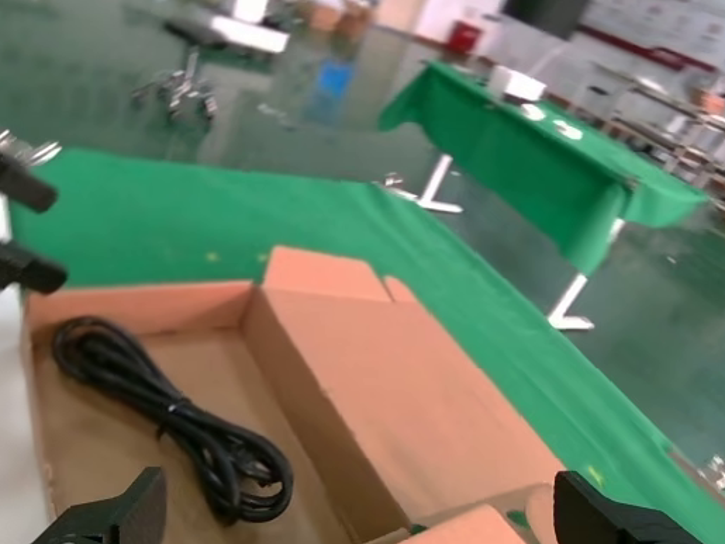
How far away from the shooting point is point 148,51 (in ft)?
12.213

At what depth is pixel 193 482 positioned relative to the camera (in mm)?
365

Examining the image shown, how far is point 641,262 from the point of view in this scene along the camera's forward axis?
341.2 centimetres

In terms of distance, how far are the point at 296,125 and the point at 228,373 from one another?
3.366 m

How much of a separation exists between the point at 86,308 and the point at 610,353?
2296 millimetres

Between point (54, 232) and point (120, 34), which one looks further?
point (120, 34)

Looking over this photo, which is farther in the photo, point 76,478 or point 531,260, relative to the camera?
point 531,260

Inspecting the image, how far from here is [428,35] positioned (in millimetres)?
6275

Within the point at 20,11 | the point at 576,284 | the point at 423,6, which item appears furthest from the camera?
the point at 423,6

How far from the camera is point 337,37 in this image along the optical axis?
593.5 cm

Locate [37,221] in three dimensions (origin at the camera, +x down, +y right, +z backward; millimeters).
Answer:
(-50, -320, -528)

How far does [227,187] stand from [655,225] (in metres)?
1.783

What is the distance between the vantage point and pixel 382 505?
362 millimetres

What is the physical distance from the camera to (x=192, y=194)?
2.246ft

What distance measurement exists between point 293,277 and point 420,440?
0.194 m

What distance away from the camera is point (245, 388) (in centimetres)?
45.1

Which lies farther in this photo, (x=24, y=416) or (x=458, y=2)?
(x=458, y=2)

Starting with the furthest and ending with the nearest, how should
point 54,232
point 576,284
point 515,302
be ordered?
point 576,284 > point 515,302 > point 54,232

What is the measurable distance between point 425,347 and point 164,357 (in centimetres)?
25.2

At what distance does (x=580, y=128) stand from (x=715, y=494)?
217.9 cm

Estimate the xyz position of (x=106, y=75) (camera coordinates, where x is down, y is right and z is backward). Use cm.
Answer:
(-118.3, -153.7, -321.1)

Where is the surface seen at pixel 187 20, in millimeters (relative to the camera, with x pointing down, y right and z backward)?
(-2049, -1419, -4365)

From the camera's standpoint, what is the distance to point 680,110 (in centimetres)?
524.2
